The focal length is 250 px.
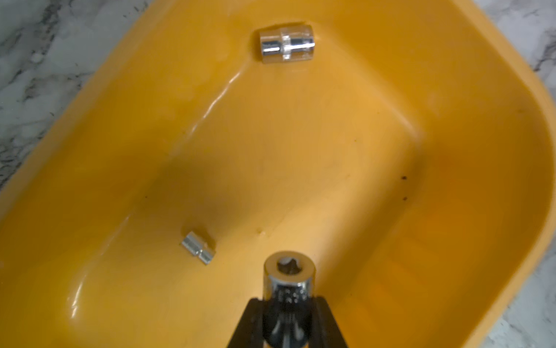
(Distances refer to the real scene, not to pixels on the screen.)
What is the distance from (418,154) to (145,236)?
0.164 m

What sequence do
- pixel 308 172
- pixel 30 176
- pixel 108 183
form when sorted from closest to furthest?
1. pixel 30 176
2. pixel 108 183
3. pixel 308 172

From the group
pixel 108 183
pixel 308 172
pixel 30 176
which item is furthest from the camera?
pixel 308 172

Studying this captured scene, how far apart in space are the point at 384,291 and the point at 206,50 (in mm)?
152

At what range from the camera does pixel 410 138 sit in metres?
0.147

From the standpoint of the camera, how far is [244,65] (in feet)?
0.433

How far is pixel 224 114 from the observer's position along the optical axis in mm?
134

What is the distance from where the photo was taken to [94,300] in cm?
13.6

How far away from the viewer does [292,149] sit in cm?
14.1

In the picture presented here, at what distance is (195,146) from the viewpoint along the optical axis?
13.4 cm

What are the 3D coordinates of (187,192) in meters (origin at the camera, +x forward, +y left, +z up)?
(0.137, 0.050, -0.009)

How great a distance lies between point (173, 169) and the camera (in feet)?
0.441

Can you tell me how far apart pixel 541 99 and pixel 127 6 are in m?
0.187

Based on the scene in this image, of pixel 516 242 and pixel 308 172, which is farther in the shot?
pixel 308 172

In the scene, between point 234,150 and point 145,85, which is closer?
point 145,85

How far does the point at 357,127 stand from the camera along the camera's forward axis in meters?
0.143

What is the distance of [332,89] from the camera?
0.139 m

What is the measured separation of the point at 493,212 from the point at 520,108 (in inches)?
1.75

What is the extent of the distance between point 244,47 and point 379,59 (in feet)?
0.231

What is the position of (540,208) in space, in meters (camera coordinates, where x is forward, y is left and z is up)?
(0.095, -0.102, -0.012)

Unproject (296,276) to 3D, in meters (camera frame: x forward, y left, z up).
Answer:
(0.080, -0.006, -0.031)

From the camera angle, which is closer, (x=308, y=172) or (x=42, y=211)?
(x=42, y=211)
